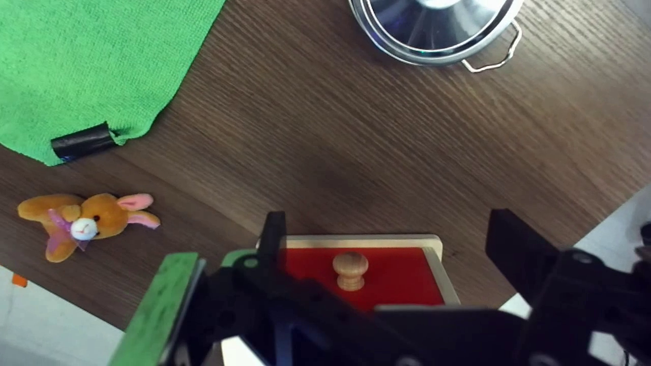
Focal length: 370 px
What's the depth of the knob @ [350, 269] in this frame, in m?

0.242 metres

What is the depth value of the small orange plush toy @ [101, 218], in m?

0.282 metres

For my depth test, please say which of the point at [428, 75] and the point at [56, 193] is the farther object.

The point at [56, 193]

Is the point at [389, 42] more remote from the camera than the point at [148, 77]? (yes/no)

No

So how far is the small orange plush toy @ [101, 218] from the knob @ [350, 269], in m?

0.192 metres

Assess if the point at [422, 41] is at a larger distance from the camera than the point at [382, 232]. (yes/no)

No

